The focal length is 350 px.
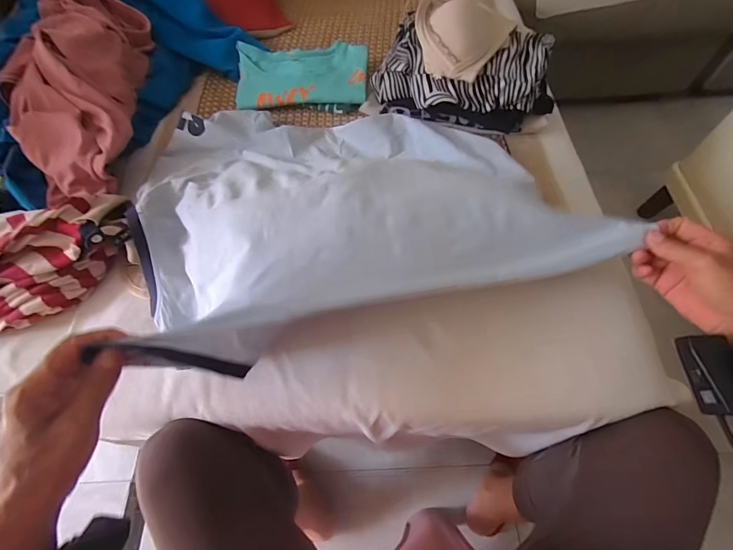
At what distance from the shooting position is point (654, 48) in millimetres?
1162

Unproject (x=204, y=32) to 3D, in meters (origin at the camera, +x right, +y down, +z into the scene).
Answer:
(-0.311, -0.468, 0.683)

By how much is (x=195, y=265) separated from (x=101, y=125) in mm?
302

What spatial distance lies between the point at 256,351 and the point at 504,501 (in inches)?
22.55

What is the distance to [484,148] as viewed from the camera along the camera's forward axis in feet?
1.69

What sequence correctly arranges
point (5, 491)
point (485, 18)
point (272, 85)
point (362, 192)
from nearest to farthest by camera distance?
point (5, 491), point (362, 192), point (485, 18), point (272, 85)

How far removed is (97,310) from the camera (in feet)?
1.53

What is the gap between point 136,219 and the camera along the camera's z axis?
45.2cm

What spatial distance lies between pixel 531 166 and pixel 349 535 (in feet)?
2.41

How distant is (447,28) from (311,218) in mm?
382

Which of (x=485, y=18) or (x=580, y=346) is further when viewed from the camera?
(x=485, y=18)

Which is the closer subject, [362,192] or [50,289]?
[362,192]

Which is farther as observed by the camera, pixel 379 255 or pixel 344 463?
pixel 344 463

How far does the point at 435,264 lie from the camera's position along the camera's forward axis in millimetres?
376

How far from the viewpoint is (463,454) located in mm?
766

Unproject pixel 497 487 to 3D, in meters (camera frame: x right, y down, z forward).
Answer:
(0.239, 0.387, 0.645)

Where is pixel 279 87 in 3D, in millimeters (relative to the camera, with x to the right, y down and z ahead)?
(-153, -329, 623)

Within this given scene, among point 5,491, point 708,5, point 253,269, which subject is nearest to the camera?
point 5,491

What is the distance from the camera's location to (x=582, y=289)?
0.40 meters

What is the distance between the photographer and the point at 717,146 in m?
0.78

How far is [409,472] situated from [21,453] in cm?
68.9

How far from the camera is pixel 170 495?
38.6 centimetres

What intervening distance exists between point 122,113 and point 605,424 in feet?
2.64
